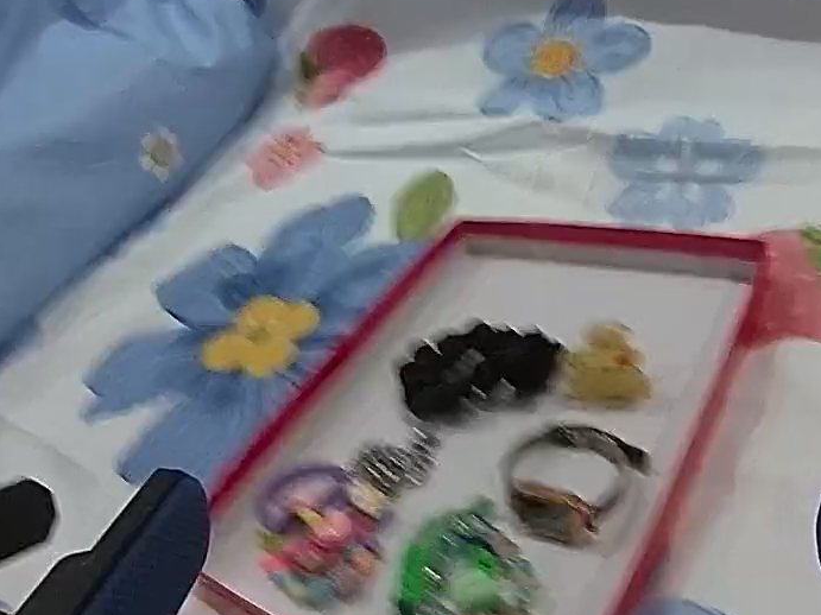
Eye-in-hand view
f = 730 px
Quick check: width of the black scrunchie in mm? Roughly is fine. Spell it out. Forty-nine millimetres.
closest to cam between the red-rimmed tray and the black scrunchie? The red-rimmed tray.
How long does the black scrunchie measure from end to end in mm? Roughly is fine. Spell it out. Eighty-eight millimetres.
